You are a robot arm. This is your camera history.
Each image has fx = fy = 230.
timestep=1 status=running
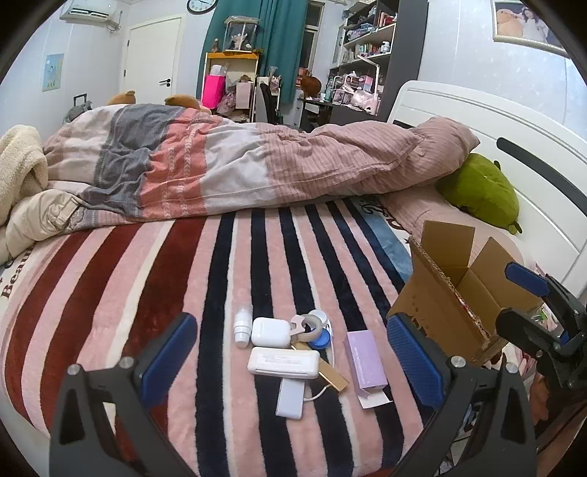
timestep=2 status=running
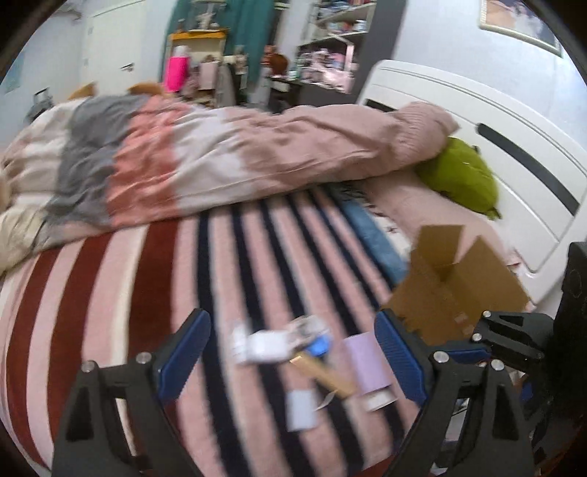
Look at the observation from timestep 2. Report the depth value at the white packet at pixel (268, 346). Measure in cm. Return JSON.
{"value_cm": 26.7}
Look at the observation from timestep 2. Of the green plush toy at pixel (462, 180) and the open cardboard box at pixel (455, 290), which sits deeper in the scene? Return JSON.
{"value": "green plush toy"}
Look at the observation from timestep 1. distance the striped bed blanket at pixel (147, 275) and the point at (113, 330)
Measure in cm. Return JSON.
{"value_cm": 11.5}
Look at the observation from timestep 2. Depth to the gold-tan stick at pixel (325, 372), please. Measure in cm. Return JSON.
{"value_cm": 25.7}
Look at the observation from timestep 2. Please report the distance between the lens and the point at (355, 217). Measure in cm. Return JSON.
{"value_cm": 56.2}
